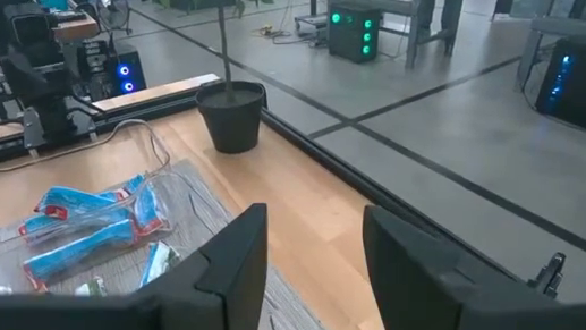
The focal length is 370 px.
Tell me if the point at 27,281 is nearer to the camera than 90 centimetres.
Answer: Yes.
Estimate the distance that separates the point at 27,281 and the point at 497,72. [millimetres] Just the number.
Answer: 3510
